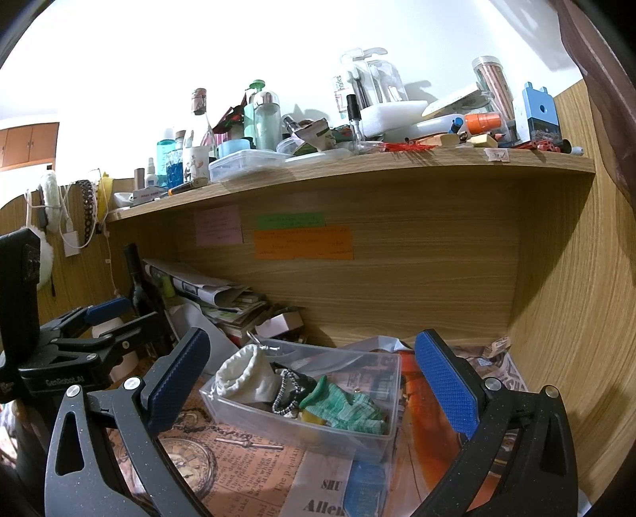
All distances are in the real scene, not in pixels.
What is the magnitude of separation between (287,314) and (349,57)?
486mm

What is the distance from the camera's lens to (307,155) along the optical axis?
8.34 inches

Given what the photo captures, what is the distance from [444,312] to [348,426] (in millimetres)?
285

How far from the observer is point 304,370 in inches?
16.68

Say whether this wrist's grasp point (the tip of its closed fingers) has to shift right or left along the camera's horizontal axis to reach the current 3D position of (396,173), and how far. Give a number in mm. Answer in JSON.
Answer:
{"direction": "right", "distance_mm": 80}

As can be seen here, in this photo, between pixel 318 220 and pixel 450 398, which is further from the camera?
pixel 318 220

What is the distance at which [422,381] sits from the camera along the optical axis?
1.175 ft

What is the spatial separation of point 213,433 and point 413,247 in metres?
0.45

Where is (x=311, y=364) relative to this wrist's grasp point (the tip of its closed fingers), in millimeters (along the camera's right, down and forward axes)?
(-3, 149, 295)

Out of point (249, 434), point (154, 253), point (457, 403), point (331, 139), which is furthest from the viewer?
point (154, 253)

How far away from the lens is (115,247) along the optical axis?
16.06 inches

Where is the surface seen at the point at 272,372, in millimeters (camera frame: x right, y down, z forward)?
(-59, 160, 334)

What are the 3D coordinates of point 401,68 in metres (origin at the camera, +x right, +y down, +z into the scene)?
(0.162, -0.355, 0.321)

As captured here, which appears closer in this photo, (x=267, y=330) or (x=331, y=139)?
(x=331, y=139)

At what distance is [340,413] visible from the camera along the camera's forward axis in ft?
0.82

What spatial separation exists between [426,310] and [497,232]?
0.20 metres

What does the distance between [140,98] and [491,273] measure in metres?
1.11

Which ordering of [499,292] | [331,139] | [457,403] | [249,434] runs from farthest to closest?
1. [499,292]
2. [249,434]
3. [331,139]
4. [457,403]

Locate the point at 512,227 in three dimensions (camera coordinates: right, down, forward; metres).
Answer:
(0.345, -0.062, 0.317)

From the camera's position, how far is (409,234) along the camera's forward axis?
396 mm

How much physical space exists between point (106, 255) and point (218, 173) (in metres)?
0.39

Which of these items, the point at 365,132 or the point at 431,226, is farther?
the point at 431,226

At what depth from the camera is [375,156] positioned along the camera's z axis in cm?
18.6

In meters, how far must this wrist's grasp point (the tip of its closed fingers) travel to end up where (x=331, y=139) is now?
0.16

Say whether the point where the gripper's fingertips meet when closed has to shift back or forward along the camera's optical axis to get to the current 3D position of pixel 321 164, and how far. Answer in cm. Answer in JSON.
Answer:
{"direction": "forward", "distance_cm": 7.5}

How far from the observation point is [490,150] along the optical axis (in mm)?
146

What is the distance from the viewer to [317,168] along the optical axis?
0.677ft
